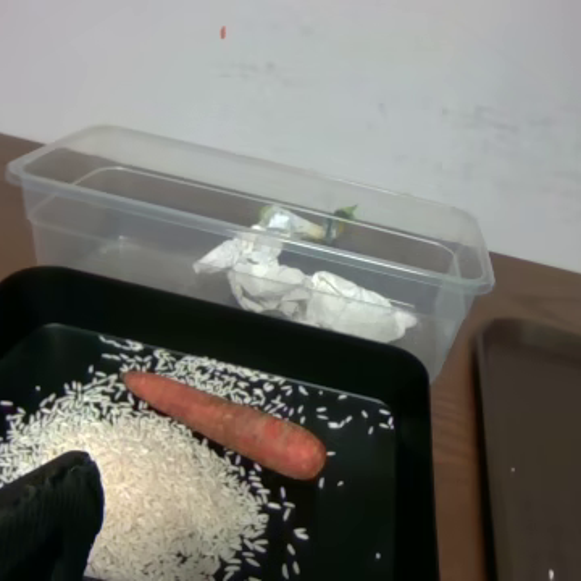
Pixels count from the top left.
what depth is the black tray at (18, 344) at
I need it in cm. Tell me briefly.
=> I'd say 33 cm.
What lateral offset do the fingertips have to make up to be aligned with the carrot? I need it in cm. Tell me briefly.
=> Roughly 5 cm left for the carrot.
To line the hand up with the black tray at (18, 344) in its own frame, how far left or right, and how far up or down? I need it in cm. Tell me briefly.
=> It's 21 cm left and 11 cm down.
